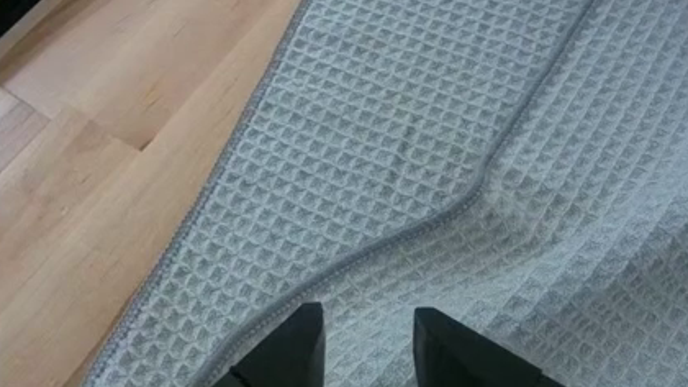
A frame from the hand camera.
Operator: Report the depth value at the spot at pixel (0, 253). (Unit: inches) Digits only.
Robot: 7.8
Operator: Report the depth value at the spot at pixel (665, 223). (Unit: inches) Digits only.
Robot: 8.1
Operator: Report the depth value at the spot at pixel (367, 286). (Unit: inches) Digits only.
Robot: 7.7
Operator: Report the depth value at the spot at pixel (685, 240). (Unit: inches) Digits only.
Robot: 8.0
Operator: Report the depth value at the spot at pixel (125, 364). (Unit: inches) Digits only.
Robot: 7.1
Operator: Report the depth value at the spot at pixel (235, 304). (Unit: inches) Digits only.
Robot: 7.5
